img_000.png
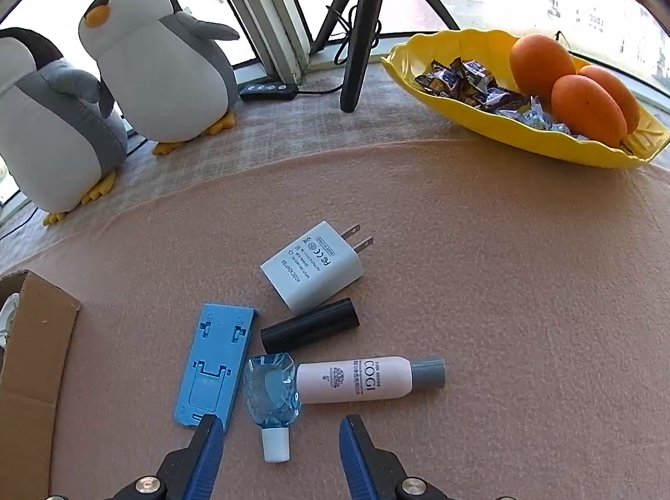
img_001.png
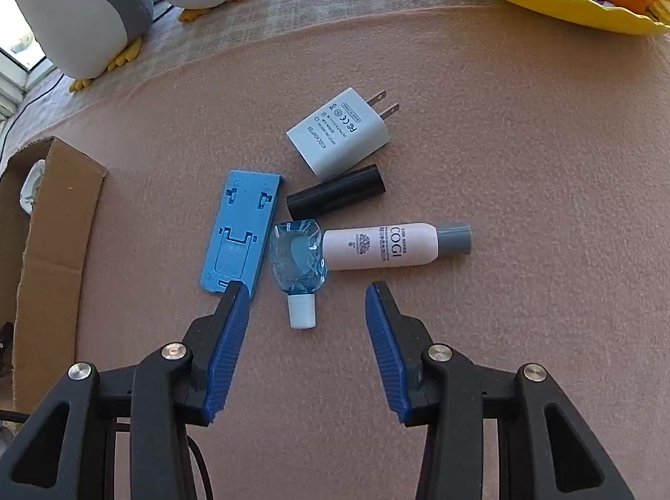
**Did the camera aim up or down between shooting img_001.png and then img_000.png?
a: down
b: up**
b

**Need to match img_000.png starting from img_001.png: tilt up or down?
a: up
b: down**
a

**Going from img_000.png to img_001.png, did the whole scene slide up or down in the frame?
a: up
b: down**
a

